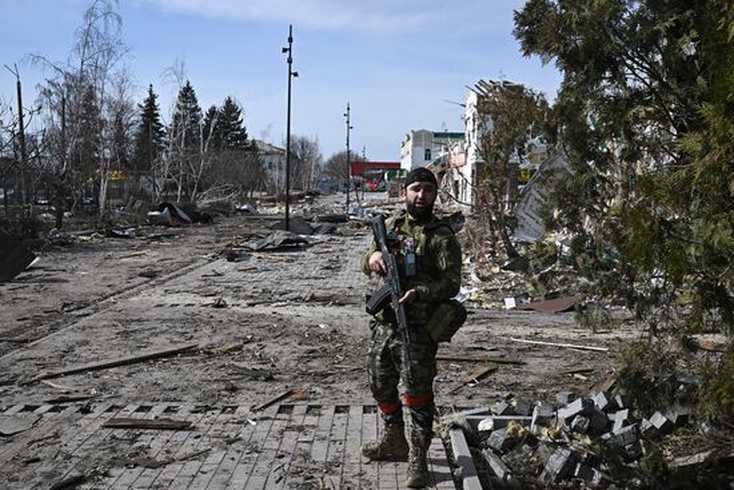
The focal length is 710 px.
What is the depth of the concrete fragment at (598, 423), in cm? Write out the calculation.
Endpoints: (597, 409), (597, 435)
True size ≈ 20.2 cm
Size in pixels = 435 - 409 = 26 px
Distance from the camera = focal length * true size / size in pixels = 710 * 20.2 / 26 = 551.6 cm
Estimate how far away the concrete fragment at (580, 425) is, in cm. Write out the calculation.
Endpoints: (570, 424), (590, 424)
True size ≈ 15.3 cm
Size in pixels = 590 - 570 = 20 px
Distance from the camera = focal length * true size / size in pixels = 710 * 15.3 / 20 = 543.1 cm
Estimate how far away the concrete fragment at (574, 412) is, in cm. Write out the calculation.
Endpoints: (557, 419), (592, 401)
True size ≈ 30.6 cm
Size in pixels = sqrt((592 - 557)^2 + (419 - 401)^2) = 39 px
Distance from the camera = focal length * true size / size in pixels = 710 * 30.6 / 39 = 557.1 cm
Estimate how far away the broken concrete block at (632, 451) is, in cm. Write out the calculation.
Endpoints: (623, 455), (642, 449)
True size ≈ 14.4 cm
Size in pixels = sqrt((642 - 623)^2 + (455 - 449)^2) = 20 px
Distance from the camera = focal length * true size / size in pixels = 710 * 14.4 / 20 = 511.2 cm
